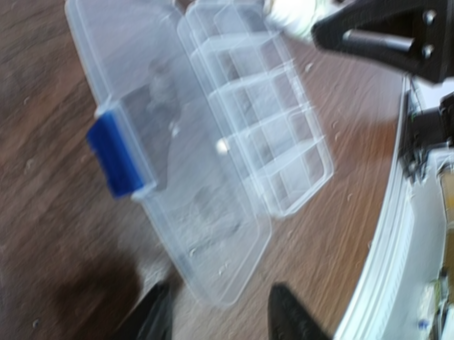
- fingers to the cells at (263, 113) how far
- Distance is 4.1 inches.
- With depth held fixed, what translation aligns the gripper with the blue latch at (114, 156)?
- Roughly 1.2 inches left and 2.3 inches up.
